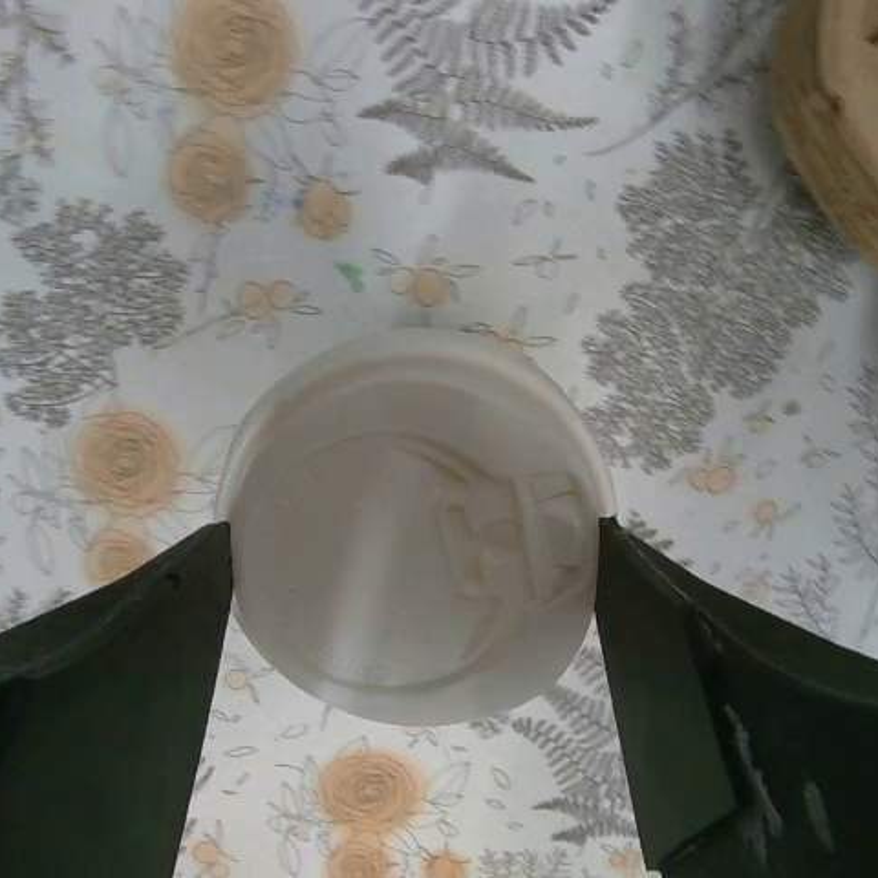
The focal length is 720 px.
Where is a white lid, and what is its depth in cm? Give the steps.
Location: (368, 496)
Endpoints: (374, 719), (449, 331)
Size in the image = sqrt((449 - 374)**2 + (719 - 331)**2) = 395 px
Physical size ~ 8.5 cm
Distance = focal length * physical size / size in the image = 720 * 8.5 / 395 = 15.5 cm
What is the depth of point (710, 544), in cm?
28.1
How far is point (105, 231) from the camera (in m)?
0.24
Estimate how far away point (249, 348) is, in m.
0.25
